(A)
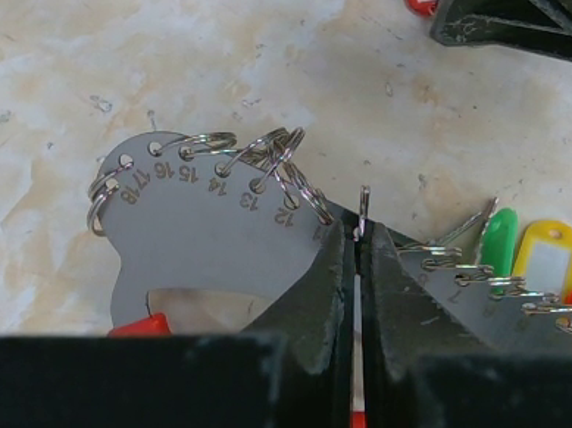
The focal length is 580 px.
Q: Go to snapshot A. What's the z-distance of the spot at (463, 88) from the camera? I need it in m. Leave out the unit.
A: 0.232
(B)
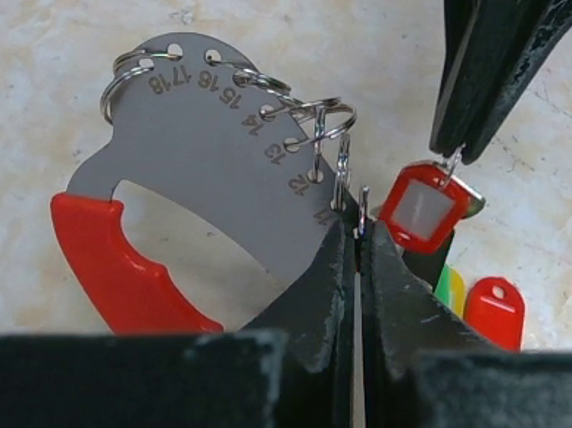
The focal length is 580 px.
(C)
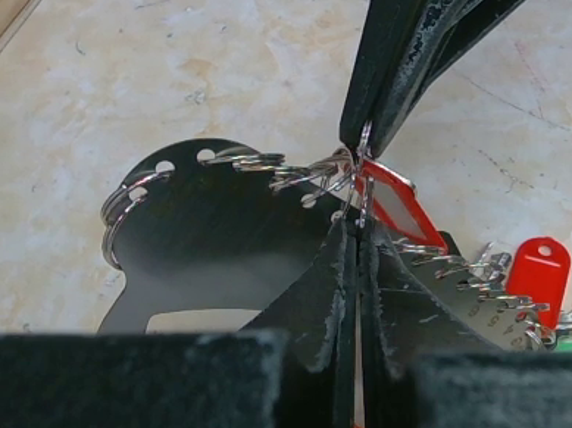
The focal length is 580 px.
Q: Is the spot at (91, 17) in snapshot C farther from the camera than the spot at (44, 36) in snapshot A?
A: yep
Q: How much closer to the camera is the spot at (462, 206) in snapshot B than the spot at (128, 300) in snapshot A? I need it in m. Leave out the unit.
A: 0.031
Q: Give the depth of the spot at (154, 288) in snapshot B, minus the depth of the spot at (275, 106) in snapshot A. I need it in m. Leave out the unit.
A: -0.062
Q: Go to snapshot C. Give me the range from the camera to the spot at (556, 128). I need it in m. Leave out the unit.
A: 0.266
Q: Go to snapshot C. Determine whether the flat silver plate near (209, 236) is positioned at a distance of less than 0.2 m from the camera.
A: yep
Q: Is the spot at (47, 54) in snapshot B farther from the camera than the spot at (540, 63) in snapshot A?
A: yep
